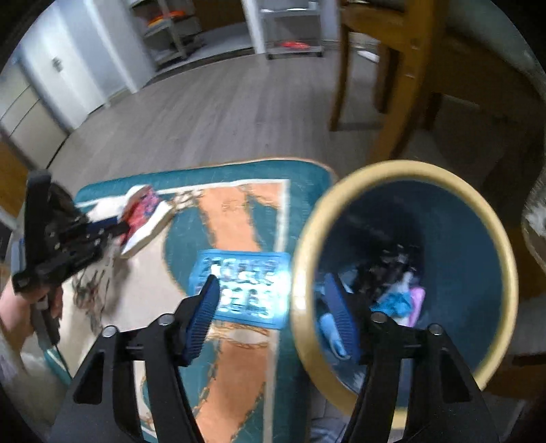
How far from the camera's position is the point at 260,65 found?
0.950m

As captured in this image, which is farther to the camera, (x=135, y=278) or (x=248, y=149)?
(x=248, y=149)

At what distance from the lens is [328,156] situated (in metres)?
0.551

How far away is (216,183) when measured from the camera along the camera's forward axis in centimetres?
24.9

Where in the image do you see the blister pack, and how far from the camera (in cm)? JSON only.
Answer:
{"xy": [243, 287], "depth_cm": 18.7}

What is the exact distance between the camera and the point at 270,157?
0.579 metres

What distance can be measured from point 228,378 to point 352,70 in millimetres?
1231

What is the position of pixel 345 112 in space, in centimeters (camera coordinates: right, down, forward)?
(25.4, -39.4, 63.5)

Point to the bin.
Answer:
(491,218)

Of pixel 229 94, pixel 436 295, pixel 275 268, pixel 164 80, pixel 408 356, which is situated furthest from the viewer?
pixel 164 80

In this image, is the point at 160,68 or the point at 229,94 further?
the point at 160,68

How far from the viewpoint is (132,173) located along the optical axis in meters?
0.677

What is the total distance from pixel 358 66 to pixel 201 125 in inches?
34.99

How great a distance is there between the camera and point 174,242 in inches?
8.92

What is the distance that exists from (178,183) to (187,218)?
0.060 metres

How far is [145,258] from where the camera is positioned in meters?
0.225

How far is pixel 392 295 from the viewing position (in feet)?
0.886

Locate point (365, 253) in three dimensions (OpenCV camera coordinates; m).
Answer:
(0.137, 0.043, 0.289)

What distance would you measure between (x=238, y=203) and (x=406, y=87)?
0.830 feet
